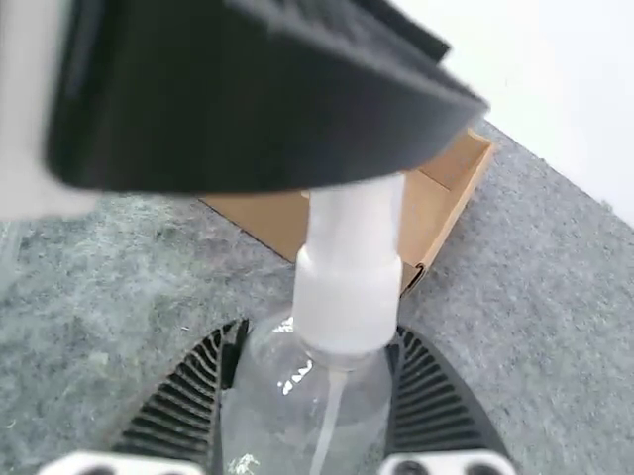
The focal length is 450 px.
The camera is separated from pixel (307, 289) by 9.8cm.
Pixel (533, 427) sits 22.0cm from the camera.
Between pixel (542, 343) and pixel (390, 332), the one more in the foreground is pixel (390, 332).
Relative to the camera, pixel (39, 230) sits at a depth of 22.9cm.
